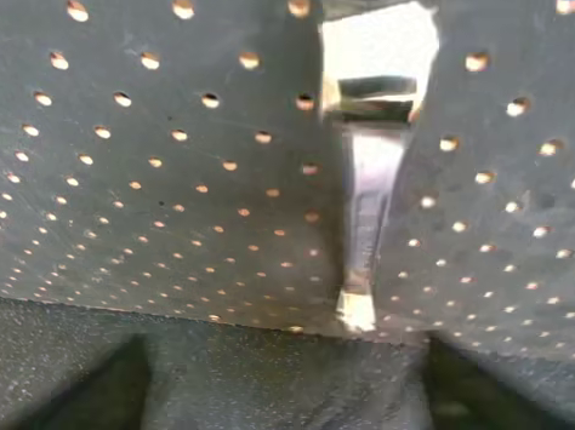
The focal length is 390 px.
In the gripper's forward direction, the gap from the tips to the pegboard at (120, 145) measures 51 mm.
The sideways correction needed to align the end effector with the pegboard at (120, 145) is 54 mm left.
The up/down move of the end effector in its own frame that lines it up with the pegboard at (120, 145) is 37 mm up.
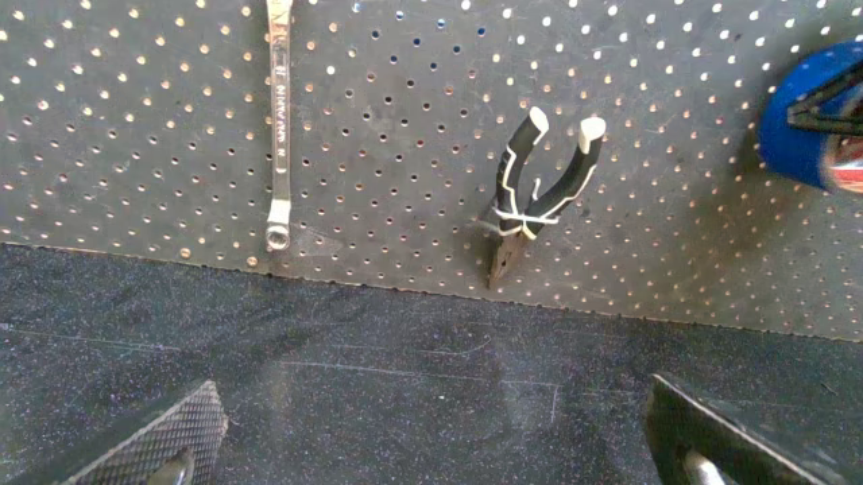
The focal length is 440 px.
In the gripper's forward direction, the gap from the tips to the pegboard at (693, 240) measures 276 mm.
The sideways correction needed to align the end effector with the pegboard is 213 mm right.
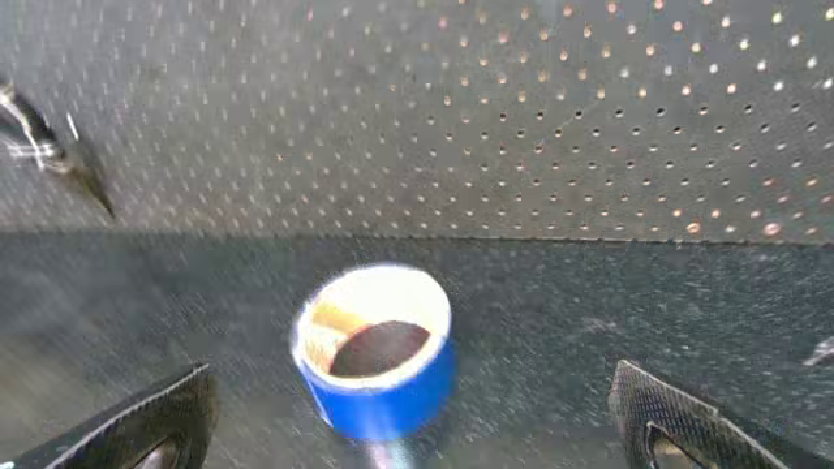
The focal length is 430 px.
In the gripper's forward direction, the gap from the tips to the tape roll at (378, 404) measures 74 mm.
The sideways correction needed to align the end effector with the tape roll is 20 mm left.
